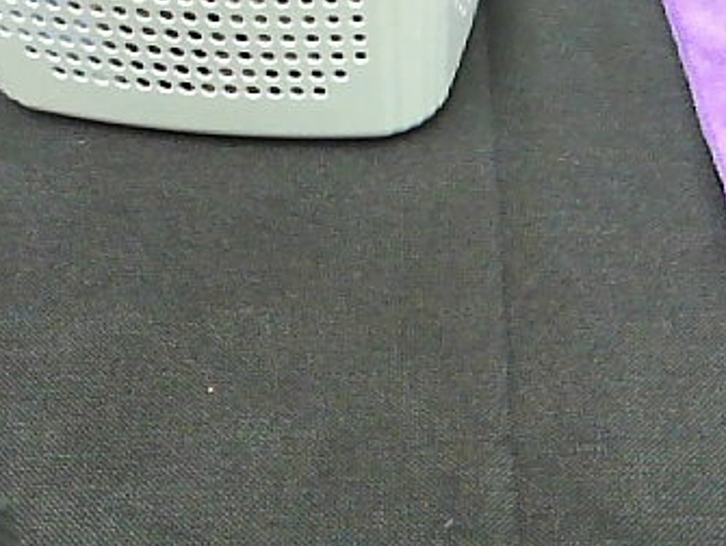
How far away from the viewer does the spot at pixel [672, 497] sit?
37.0 cm, roughly.
Tell me the distance from the viewpoint to the spot at pixel [5, 267].
It's 45.8 cm away.
Let me know the depth of the spot at pixel [133, 31].
Close to 44.4 cm.
At what distance from the camera does the spot at pixel [376, 536] appear?
Somewhere near 36.9 cm.
What's the camera depth reading for the spot at pixel [308, 432]?
The spot at pixel [308, 432] sits about 39.7 cm away.
How far is the spot at pixel [308, 432] to the spot at pixel [664, 92]?
Estimated: 24.5 cm.
What's the distance to the spot at pixel [664, 92] from the camera position?
Depth: 50.6 cm.
Find the depth of the spot at pixel [35, 345].
43.1 cm, roughly.
